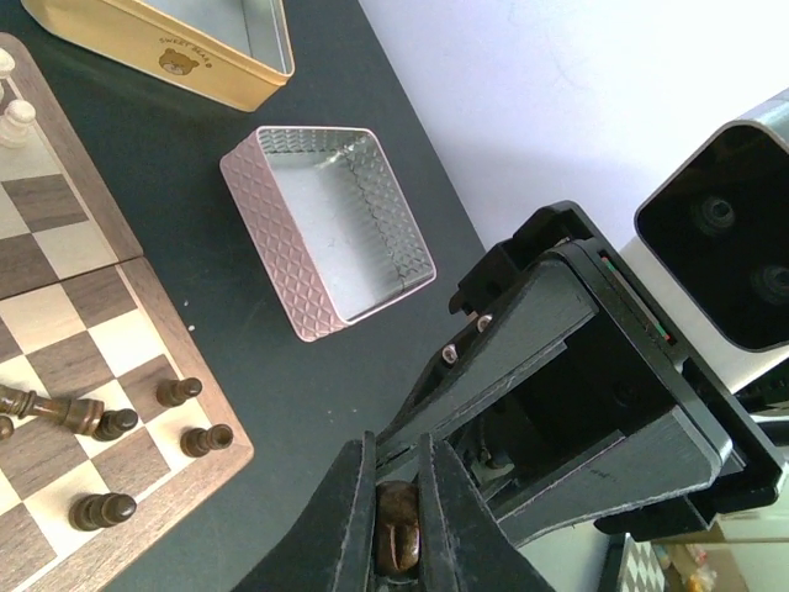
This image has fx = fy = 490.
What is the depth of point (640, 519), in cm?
15.6
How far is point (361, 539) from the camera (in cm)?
6.1
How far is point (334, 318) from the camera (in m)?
0.375
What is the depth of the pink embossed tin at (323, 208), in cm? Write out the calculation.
True size ≈ 18.8 cm
Endpoints: (286, 126), (371, 314)
Size in pixels = √((371 − 286)² + (314 − 126)²) = 206 px
Distance = focal length × true size / size in pixels = 490 × 18.8 / 206 = 44.7 cm
